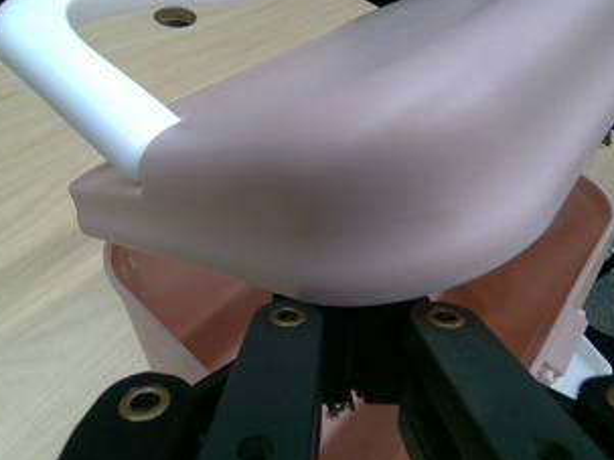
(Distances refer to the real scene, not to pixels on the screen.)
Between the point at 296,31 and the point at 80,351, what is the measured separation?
0.437 m

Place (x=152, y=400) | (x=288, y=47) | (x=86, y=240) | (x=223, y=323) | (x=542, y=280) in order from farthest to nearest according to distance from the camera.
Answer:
(x=288, y=47), (x=86, y=240), (x=223, y=323), (x=542, y=280), (x=152, y=400)

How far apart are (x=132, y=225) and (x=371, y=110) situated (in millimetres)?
86

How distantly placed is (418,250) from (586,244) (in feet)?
0.640

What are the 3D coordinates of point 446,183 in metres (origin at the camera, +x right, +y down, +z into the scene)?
(0.023, -0.008, 0.072)

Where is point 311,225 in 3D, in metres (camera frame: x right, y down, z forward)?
(0.001, -0.001, 0.075)

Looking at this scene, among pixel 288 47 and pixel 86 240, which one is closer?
pixel 86 240

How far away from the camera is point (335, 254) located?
0.076 meters

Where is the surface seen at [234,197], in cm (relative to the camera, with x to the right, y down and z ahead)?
(-1.4, -0.6, 8.4)

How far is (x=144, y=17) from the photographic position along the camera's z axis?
19.96 inches

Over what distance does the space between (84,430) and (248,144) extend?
0.162 ft

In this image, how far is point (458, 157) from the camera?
0.072m

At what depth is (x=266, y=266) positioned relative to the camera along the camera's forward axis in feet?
0.283

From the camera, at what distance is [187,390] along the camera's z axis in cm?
6.1

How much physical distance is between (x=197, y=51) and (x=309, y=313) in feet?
1.547

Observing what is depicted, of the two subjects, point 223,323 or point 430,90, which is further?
point 223,323

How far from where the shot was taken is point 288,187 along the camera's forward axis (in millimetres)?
74

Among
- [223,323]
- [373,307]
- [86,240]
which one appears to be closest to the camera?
[373,307]

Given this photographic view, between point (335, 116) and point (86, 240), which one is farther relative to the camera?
point (86, 240)

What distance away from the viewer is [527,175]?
8.0 centimetres

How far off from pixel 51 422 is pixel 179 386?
9.16 inches

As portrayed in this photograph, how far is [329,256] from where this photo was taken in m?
0.076

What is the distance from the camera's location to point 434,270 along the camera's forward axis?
0.074 m
